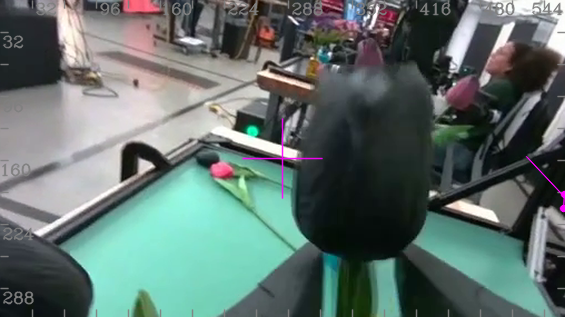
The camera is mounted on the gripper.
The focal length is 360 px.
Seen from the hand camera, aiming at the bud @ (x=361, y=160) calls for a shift up.
